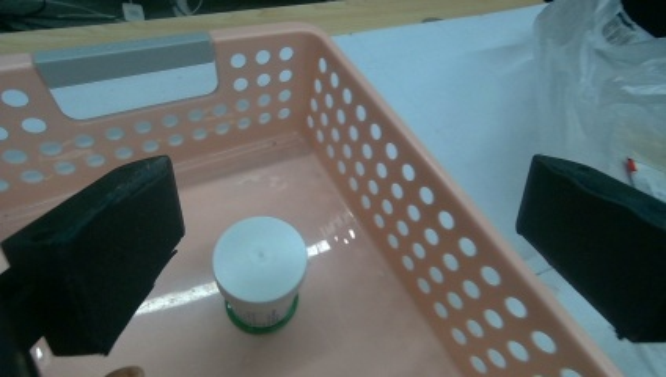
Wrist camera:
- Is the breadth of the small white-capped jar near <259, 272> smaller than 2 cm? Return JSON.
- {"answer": false}
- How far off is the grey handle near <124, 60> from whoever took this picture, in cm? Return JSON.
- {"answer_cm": 16.8}
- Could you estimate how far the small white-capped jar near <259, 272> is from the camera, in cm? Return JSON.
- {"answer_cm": 14.1}
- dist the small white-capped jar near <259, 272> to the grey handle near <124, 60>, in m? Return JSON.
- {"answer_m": 0.126}
